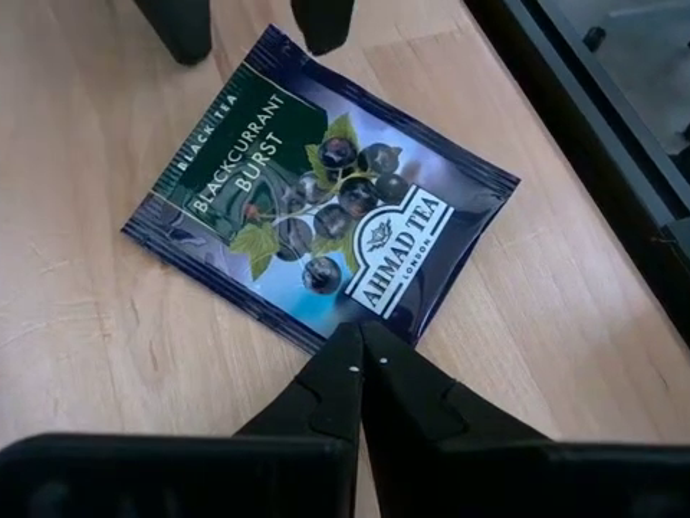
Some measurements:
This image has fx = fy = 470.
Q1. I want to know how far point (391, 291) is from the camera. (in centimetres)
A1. Looks like 10.2 cm.

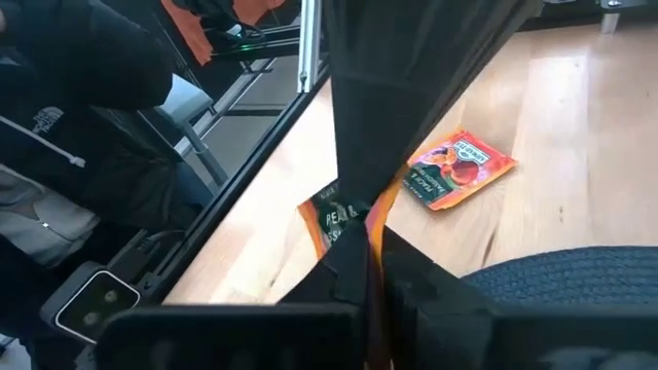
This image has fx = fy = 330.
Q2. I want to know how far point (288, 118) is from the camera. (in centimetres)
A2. Looks like 40.4 cm.

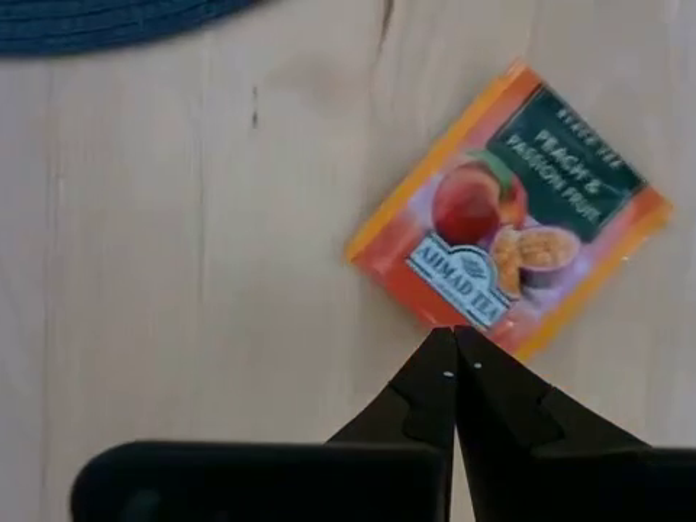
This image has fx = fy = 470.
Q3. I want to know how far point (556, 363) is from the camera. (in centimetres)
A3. Looks like 14.5 cm.

